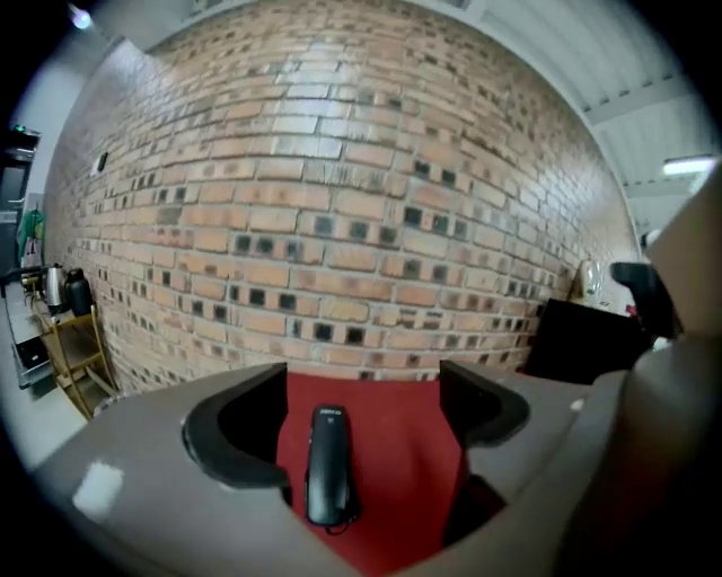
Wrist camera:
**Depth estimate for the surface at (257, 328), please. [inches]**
14.7 in.

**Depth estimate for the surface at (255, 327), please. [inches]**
14.7 in.

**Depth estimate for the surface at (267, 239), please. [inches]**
13.8 in.

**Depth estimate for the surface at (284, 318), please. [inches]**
15.2 in.

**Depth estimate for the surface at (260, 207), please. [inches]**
13.2 in.

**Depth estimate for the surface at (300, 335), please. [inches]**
15.8 in.

